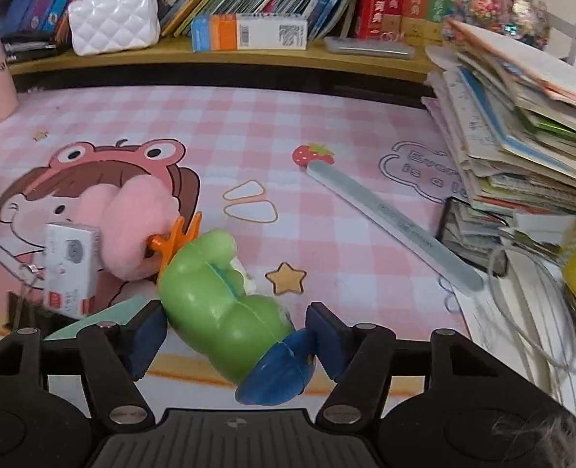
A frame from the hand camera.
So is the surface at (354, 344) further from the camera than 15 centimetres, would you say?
No

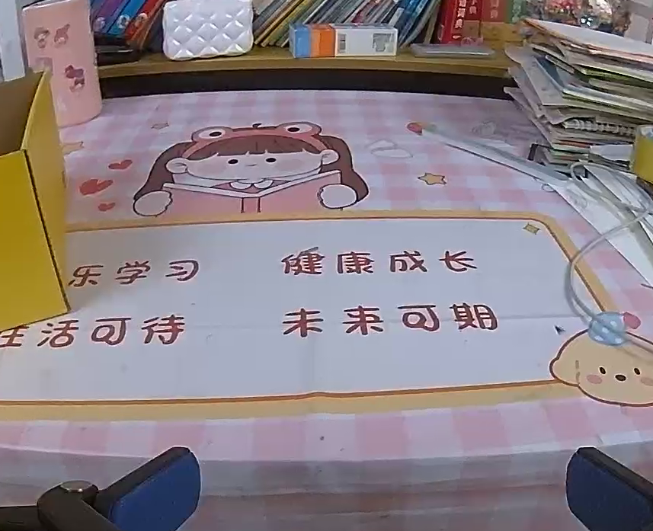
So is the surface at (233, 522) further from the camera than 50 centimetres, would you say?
No

